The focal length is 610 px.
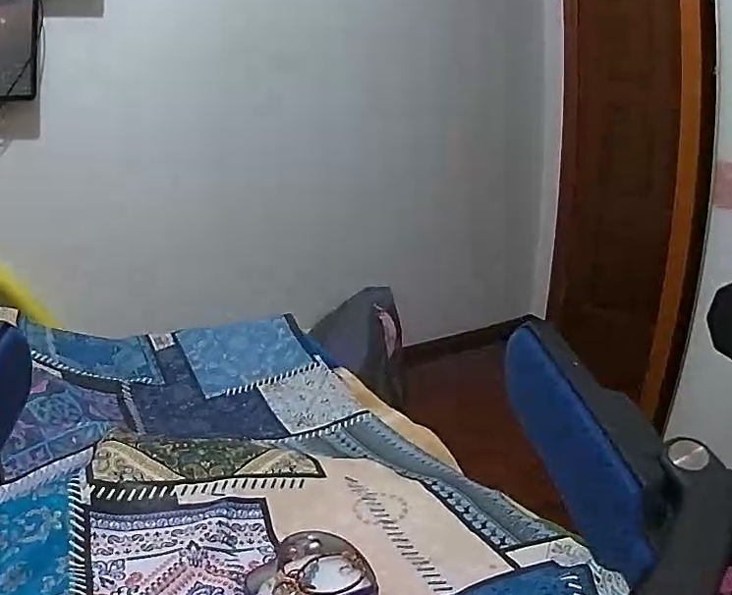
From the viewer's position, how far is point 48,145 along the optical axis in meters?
1.373

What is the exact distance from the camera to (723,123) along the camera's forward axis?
3.625 feet

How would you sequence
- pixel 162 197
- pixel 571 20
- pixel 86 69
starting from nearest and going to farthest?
pixel 86 69
pixel 162 197
pixel 571 20

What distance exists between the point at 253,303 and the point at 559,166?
51.78 inches

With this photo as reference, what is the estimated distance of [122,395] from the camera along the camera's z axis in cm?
88.1

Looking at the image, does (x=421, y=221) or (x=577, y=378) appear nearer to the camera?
(x=577, y=378)

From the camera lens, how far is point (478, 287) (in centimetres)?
233.0

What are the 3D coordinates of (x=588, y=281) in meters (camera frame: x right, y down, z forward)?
(0.866, -0.030, 2.252)

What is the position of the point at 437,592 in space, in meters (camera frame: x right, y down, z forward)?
(0.066, 0.244, 0.452)

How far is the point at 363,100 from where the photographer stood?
5.968 ft

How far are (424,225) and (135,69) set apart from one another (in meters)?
1.108

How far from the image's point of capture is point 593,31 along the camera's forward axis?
6.518 feet

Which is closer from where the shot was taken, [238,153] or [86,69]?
[86,69]

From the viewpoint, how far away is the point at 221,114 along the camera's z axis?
159.5 cm

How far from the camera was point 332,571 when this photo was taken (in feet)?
1.528

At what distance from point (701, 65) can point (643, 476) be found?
4.229 feet

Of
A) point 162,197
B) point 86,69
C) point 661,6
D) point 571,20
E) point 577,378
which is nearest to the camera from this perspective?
point 577,378

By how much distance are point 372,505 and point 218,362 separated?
19.16 inches

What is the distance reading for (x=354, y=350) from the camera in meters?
1.761

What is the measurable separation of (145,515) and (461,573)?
28.2 centimetres

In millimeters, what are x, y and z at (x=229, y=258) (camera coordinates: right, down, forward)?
(-398, -110, 1737)

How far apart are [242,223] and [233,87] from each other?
395 millimetres

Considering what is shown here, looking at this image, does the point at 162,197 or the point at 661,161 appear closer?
the point at 162,197
